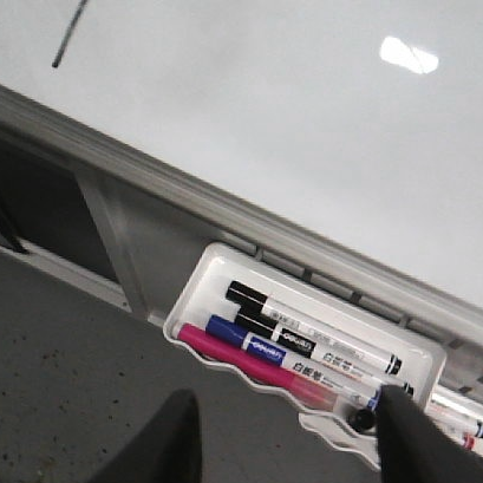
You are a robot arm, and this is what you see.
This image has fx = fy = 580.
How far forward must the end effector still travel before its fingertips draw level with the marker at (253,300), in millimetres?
About 308 mm.

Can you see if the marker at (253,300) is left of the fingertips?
Yes.

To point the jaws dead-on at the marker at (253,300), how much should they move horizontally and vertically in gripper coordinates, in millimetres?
Left: 25 mm, down: 106 mm.

